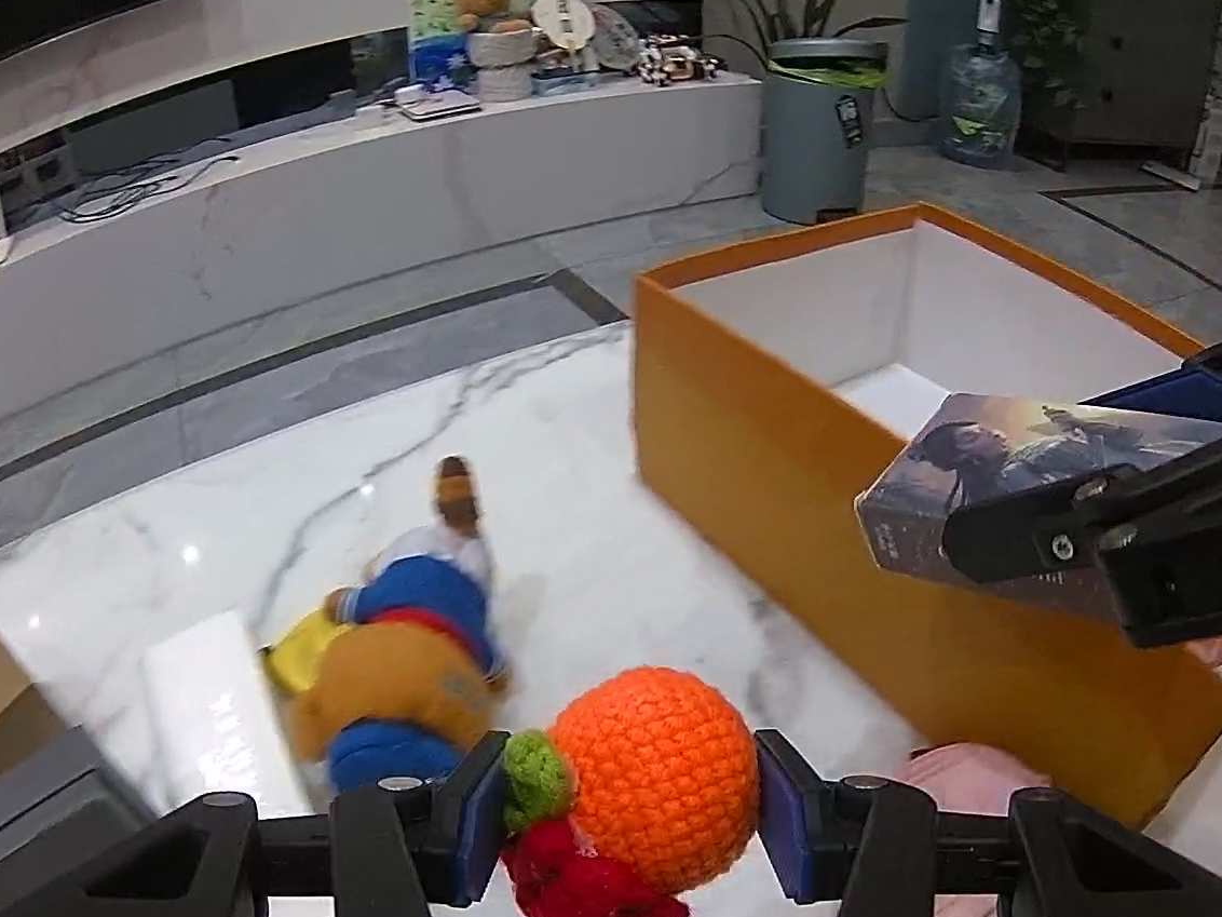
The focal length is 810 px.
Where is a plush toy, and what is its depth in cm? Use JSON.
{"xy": [632, 804], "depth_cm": 11.5}
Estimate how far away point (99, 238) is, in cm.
113.5
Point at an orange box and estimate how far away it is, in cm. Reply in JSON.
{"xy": [895, 311], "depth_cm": 45.7}
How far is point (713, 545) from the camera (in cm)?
35.5
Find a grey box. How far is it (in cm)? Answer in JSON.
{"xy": [38, 823], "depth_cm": 18.4}
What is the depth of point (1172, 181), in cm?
241.3
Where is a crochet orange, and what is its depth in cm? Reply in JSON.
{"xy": [662, 754], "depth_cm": 11.7}
